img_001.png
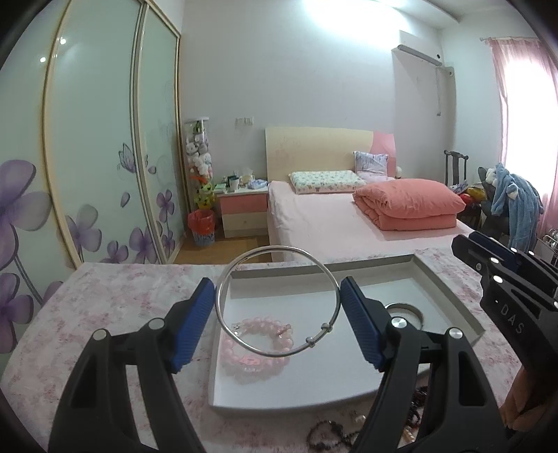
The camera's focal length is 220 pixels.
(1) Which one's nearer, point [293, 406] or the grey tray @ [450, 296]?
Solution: point [293, 406]
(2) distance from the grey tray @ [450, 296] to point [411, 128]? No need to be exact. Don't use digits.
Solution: two hundred sixty-six centimetres
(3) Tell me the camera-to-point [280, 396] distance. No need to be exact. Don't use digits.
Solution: sixteen centimetres
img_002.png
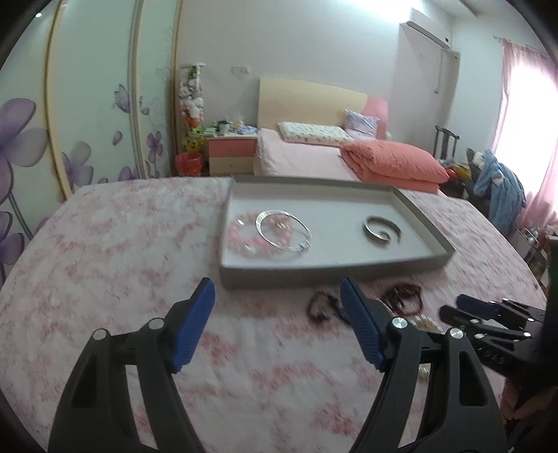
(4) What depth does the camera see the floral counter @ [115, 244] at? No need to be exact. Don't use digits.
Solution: twenty-three centimetres
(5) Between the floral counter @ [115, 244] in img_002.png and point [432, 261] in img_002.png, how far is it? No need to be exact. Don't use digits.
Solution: forty-three centimetres
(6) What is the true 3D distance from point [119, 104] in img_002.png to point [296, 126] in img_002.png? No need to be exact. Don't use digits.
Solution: one hundred fifty centimetres
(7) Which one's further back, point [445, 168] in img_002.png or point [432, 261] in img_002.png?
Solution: point [445, 168] in img_002.png
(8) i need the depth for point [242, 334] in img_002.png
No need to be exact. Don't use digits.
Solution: seventeen centimetres
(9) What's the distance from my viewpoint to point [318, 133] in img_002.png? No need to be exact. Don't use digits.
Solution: one hundred seventy-six centimetres
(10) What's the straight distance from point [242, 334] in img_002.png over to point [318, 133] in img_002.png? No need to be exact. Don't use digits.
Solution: one hundred eighty-nine centimetres
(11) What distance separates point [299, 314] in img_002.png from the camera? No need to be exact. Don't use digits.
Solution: nineteen centimetres
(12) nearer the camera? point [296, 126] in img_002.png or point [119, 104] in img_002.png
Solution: point [119, 104] in img_002.png
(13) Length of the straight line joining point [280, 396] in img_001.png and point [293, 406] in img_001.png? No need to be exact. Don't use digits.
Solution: four centimetres
